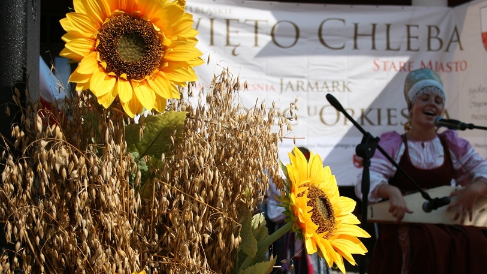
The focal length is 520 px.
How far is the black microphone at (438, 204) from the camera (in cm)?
303.9
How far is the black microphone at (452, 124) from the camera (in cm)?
300.4
